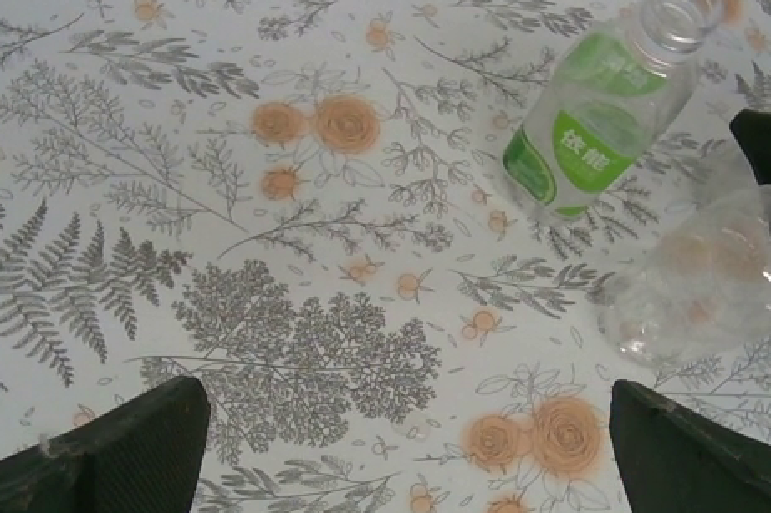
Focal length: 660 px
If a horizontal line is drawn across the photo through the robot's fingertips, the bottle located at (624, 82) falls above it.
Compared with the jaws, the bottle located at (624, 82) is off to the right.
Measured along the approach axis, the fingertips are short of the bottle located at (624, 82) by 6.8in.
